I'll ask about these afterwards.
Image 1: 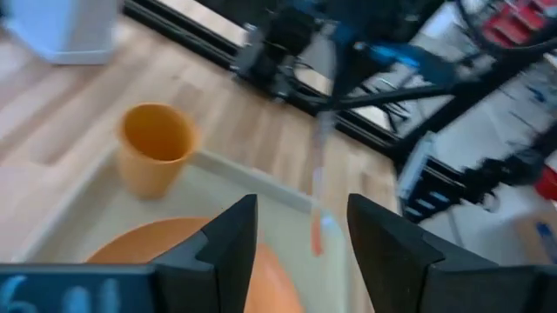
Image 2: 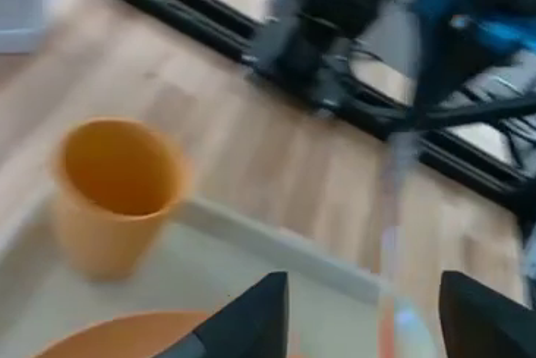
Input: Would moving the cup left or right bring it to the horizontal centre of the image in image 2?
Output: right
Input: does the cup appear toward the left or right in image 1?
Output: left
